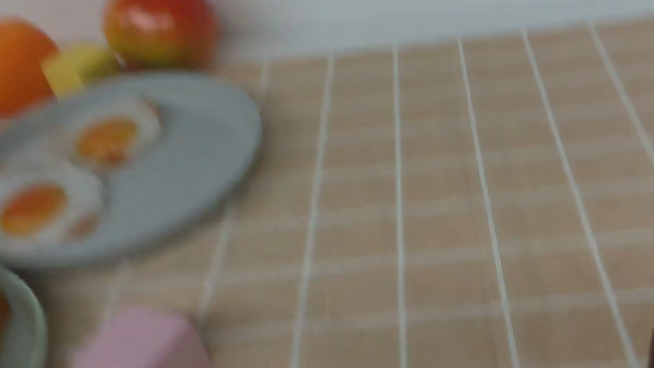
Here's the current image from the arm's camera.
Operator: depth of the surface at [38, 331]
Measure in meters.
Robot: 0.347 m
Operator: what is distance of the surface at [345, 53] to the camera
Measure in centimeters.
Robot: 54.8 cm
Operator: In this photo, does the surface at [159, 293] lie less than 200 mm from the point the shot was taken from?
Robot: no
